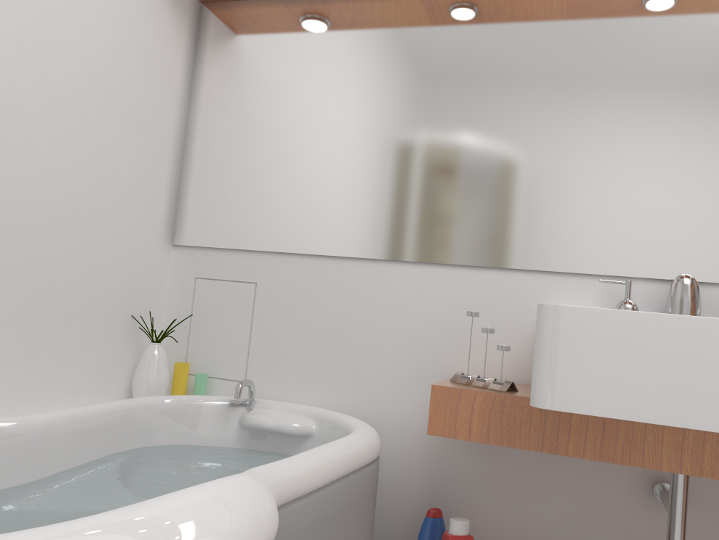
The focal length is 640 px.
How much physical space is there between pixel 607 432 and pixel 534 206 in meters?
0.71

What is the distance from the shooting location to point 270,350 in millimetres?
2117

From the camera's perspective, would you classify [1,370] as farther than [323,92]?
No

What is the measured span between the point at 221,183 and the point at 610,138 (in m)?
1.27

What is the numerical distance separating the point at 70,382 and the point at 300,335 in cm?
69

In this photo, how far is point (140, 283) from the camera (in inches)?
83.3

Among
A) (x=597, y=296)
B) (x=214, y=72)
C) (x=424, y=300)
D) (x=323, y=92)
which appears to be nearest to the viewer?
(x=597, y=296)

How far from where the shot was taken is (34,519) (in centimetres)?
117

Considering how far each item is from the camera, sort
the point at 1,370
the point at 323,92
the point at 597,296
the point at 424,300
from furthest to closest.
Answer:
the point at 323,92 > the point at 424,300 > the point at 597,296 > the point at 1,370

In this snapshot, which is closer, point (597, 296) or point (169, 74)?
point (597, 296)

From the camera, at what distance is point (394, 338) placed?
1.99 meters

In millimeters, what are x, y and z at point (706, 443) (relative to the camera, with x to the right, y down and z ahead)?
(752, 375, 1389)

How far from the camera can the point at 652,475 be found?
174cm

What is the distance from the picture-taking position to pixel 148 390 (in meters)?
2.03

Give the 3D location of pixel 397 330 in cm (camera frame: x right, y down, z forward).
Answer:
(12, 19, 199)

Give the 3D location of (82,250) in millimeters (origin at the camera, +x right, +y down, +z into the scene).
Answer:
(-798, -56, 1856)

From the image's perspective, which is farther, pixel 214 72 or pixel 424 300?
pixel 214 72

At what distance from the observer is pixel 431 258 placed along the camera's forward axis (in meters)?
1.97

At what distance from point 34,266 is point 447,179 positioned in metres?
1.20

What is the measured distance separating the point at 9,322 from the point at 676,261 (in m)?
1.77

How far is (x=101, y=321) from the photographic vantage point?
1.95 meters

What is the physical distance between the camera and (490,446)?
1.87 meters

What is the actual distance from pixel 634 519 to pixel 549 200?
91cm
